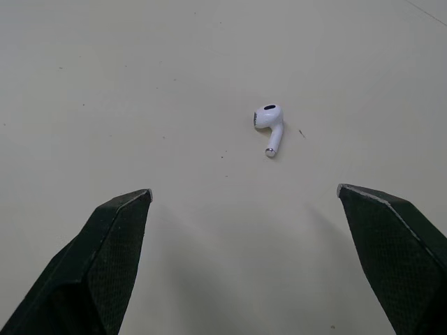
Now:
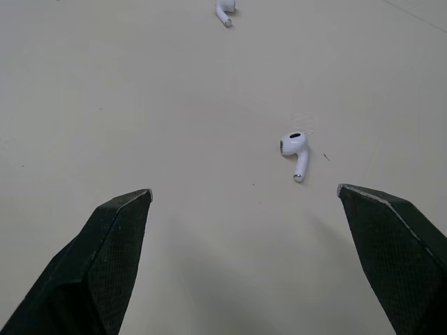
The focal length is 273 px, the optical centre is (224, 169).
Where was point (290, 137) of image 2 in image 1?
[264, 108]
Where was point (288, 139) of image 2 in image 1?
[262, 111]
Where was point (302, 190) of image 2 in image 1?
[274, 165]
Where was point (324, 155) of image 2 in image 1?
[300, 131]
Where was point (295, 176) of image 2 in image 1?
[267, 150]
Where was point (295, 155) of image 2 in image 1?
[269, 128]
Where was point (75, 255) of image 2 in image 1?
on the gripper
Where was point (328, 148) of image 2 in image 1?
[305, 124]
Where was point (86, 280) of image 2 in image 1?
on the gripper
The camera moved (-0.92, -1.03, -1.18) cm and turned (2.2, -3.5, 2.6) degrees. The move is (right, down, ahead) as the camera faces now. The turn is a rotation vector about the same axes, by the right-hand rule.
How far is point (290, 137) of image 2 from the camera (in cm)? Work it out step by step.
Match in image 1: (264, 108)
Lens distortion: small
With the camera's turn undone = (264, 108) rotated by (-2.2, 3.5, -2.6) degrees = (278, 116)
Disparity in y = 116 - 137 = -21 px
Pixels from centre = 116 - 169 = -53 px
Depth = (focal length * move down - pixels from centre * move ahead) / disparity = (273 * (-1.03) - (-53) * (-1.18)) / (-21) = (-281.19 - 62.54) / (-21) = -343.73 / (-21) = 16.4 cm
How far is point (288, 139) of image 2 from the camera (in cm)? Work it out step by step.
Match in image 1: (262, 111)
Lens distortion: small
With the camera's turn undone = (262, 111) rotated by (-2.2, 3.5, -2.6) degrees = (276, 119)
Disparity in y = 119 - 139 = -20 px
Pixels from centre = 119 - 169 = -50 px
Depth = (focal length * move down - pixels from centre * move ahead) / disparity = (273 * (-1.03) - (-50) * (-1.18)) / (-20) = (-281.19 - 59) / (-20) = -340.19 / (-20) = 17.0 cm
